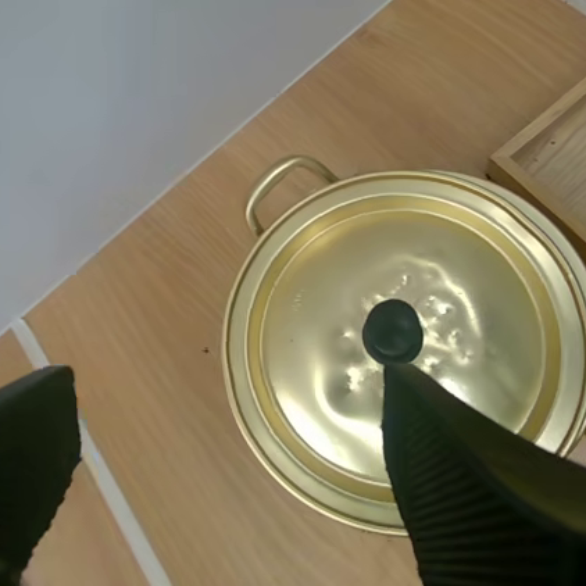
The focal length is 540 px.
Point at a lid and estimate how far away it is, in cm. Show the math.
Pixel: (443, 296)
Edge pixels: (239, 424), (578, 254)
Span in pixels = sqrt((578 - 239)**2 + (424 - 254)**2) = 379 px
True span ~ 18.0 cm
Depth = focal length * true span / span in pixels = 540 * 18.0 / 379 = 25.6 cm
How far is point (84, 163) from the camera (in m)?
0.335
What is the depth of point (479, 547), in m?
0.070
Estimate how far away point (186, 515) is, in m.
0.333
